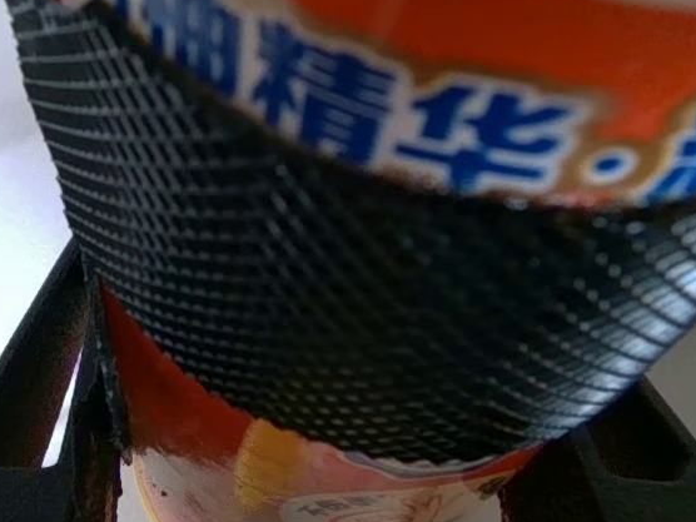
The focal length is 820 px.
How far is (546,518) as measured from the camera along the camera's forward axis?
0.10 m

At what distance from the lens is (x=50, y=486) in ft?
0.28

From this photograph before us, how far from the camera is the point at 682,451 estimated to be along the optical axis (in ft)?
0.32

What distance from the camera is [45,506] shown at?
0.08m
